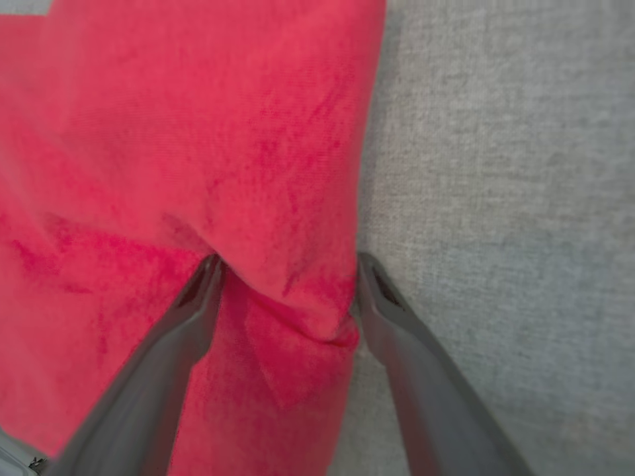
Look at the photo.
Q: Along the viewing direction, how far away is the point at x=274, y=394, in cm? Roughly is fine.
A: Roughly 10 centimetres
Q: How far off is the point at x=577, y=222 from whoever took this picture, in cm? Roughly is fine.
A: Roughly 8 centimetres
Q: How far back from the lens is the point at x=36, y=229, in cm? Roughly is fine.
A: Roughly 13 centimetres
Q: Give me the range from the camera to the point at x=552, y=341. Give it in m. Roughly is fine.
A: Roughly 0.09 metres
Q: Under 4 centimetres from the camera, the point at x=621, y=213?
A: Nope
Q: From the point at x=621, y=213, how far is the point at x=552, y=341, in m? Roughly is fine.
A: Roughly 0.03 metres
